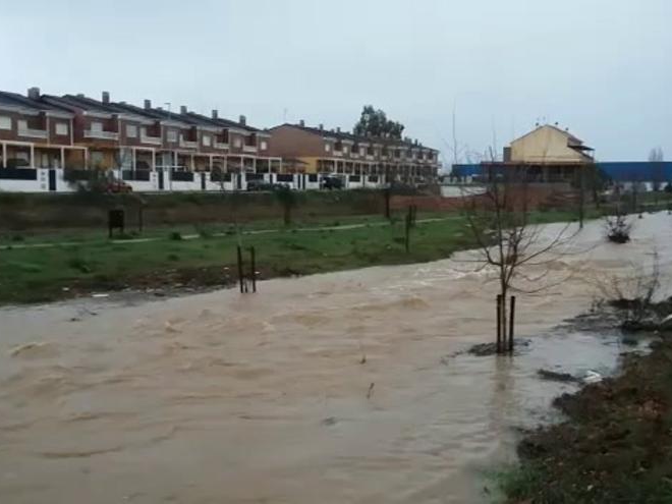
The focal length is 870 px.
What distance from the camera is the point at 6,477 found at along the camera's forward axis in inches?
354

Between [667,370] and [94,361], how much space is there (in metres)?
9.35

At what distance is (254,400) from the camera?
1214 cm

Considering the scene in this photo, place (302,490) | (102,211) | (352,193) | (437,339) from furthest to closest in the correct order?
(352,193) > (102,211) > (437,339) > (302,490)

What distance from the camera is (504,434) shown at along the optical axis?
10.0 meters

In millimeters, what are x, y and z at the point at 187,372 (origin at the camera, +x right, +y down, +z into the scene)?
(-2402, 1949, 14153)

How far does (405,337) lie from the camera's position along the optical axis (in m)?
17.3

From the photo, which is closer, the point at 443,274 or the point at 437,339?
the point at 437,339

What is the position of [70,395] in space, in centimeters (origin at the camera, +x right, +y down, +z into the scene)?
(-384, 208, 1266)

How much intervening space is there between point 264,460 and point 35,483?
7.57 feet

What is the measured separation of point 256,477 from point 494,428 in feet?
10.3

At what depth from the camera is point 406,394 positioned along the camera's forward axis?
12273 millimetres

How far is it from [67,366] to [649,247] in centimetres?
3296

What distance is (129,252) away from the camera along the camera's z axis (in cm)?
3006

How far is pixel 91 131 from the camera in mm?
73797

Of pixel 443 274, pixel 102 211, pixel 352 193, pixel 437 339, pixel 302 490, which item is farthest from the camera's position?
pixel 352 193

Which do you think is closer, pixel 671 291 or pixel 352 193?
pixel 671 291

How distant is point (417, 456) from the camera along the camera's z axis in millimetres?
9282

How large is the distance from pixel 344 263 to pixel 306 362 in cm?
1711

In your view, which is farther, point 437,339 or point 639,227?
point 639,227

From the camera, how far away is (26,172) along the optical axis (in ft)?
162

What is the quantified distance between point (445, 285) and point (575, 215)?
1769 inches

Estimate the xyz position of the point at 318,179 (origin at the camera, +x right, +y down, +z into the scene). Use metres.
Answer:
(-1.60, -6.49, 78.20)
